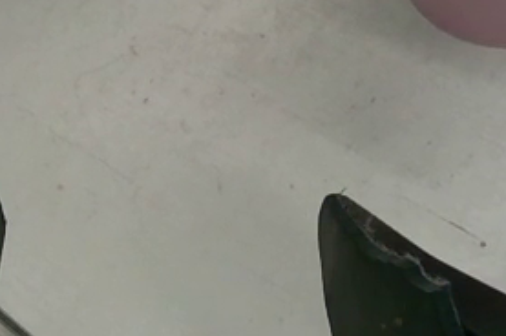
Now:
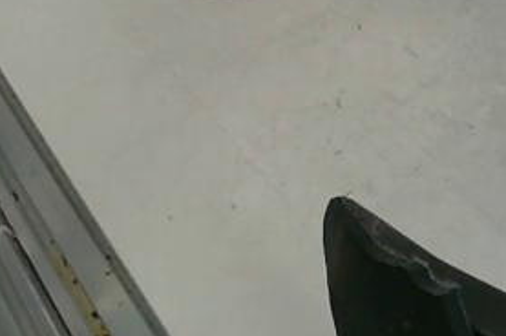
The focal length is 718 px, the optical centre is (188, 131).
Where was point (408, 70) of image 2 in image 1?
out of view
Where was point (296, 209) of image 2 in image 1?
[120, 169]
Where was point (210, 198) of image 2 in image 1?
[37, 186]
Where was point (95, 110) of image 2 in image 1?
out of view
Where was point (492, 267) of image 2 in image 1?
[314, 166]
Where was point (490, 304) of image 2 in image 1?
on the gripper
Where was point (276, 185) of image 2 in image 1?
[96, 152]
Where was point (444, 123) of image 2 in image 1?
[237, 39]
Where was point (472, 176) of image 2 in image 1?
[274, 83]
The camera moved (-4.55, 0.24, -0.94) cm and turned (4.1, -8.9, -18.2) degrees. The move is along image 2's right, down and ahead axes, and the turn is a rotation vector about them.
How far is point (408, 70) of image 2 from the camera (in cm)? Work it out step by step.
Same point in image 1: out of view, so can't triangulate
Depth: about 41.7 cm
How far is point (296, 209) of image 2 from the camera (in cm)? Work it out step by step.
Same point in image 1: (120, 169)
Lens distortion: small
With the camera's turn undone = (120, 169) rotated by (-4.1, 8.9, 18.2) degrees = (213, 214)
Parallax in x = 213 - 296 = -83 px
Pixels from centre = 213 - 188 = 25 px
Depth = (focal length * move right - pixels from centre * move ahead) / parallax = (718 * (-4.55) - 25 * (-0.94)) / (-83) = (-3266.9 - (-23.5)) / (-83) = -3243.4 / (-83) = 39.1 cm
